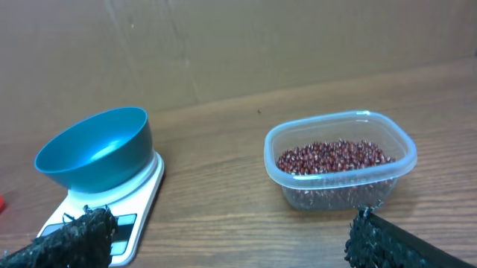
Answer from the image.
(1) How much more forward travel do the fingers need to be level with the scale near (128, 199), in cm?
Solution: about 20.3 centimeters
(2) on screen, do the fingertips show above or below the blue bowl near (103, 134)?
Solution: below
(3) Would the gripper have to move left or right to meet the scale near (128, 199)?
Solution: left
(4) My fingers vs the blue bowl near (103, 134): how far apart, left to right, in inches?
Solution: left: 9.6 inches
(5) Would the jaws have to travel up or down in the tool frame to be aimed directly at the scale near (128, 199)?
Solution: down
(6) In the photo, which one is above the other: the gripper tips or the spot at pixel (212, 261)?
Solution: the gripper tips
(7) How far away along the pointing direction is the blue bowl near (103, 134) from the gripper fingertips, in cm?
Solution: about 32.2 centimeters
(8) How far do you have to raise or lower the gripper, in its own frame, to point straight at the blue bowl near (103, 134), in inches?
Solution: down: 4.4 inches
